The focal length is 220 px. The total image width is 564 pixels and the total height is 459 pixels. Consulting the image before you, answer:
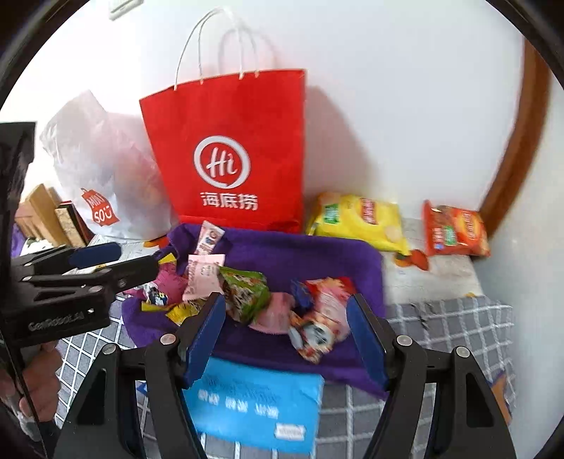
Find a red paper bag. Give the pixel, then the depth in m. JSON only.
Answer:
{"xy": [229, 148], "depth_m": 0.260}

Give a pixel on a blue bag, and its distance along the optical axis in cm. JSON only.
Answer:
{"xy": [254, 406], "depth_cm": 15.7}

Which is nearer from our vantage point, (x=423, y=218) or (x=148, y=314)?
(x=148, y=314)

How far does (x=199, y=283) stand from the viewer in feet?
0.838

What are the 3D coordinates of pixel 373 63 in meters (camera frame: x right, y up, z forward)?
(0.135, 0.273, 0.232)

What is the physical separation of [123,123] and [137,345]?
0.424 m

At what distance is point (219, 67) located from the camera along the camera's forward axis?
0.256m

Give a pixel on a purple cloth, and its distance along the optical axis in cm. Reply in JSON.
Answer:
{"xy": [300, 254], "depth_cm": 35.1}

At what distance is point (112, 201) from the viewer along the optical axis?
0.287 meters

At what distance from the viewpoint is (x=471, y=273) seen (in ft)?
1.071

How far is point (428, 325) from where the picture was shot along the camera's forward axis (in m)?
0.257

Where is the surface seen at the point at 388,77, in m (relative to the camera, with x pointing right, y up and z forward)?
(0.163, 0.258, 0.244)

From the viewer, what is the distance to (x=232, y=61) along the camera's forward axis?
0.249m

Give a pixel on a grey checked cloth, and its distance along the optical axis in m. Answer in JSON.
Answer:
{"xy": [441, 318], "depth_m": 0.260}

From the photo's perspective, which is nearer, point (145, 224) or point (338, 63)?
point (338, 63)

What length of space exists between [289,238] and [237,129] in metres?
0.185

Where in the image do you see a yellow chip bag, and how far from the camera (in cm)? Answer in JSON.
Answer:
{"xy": [360, 219], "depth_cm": 36.2}

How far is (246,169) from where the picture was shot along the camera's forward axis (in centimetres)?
28.1

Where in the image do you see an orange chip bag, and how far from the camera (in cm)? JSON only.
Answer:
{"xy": [455, 230], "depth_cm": 35.0}

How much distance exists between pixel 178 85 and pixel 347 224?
383 millimetres

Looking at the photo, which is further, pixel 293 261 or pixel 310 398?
pixel 293 261

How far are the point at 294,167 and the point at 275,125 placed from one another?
0.198 ft

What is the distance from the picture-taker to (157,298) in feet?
0.774
